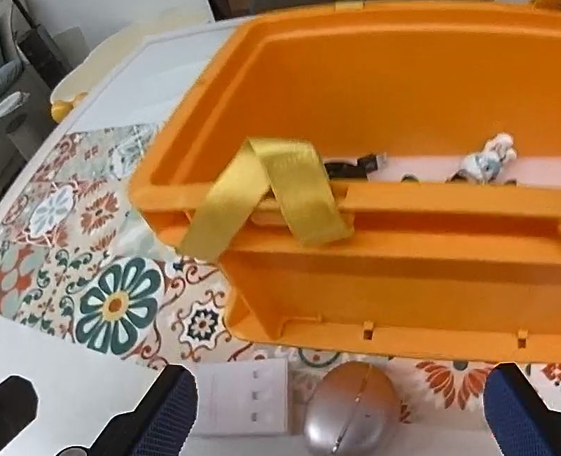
Camera-to-point <251, 235> range?
Options: 24.0 inches | 4.2 inches | 13.4 inches | 7.5 inches
7.5 inches
How far does the camera sit from point <229, 114>?
Options: 3.1 inches | 10.0 inches | 5.6 inches
10.0 inches
Checking: how far is point <145, 12> from my camera right now?
Options: 257.2 inches | 65.9 inches | 33.4 inches | 130.2 inches
65.9 inches
Estimate, in the real 3D scene, the distance from point <251, 235> to point <529, 10>.
Options: 4.6 inches | 9.1 inches | 18.1 inches
9.1 inches
Which is at a greater distance from the camera, point <373, 424> or point <482, 90>?
Options: point <482, 90> | point <373, 424>
point <482, 90>
please estimate depth for point <529, 10>
Options: 8.8 inches | 18.3 inches | 12.7 inches
8.8 inches
